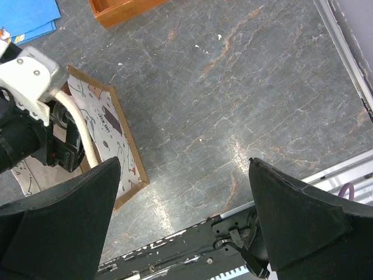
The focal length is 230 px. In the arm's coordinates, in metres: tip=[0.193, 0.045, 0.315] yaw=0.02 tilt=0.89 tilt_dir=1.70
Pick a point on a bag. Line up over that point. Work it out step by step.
Bag: pixel (125, 157)
Going straight down, the gripper lands at: (205, 148)
Error right in the picture ≈ -0.137 m
Error up in the picture ≈ -0.015 m
Picture right, in the arm's axes = (cos(yaw), sin(yaw)) = (cos(0.02), sin(0.02)) = (1.000, 0.020)
Picture up, in the arm's axes = (-sin(yaw), cos(yaw)) = (-0.020, 1.000)
Move = error right · picture right + error up · picture up = -0.137 · (1.000, 0.020) + (-0.015) · (-0.020, 1.000) = (-0.137, -0.018) m
Goal = tip + move = (0.193, 0.045) + (-0.137, -0.018) = (0.056, 0.027) m
Distance to move = √((-0.137)² + (-0.018)²) = 0.138 m
Lined up already (within 0.02 m)? 0.138 ≥ 0.02, so no
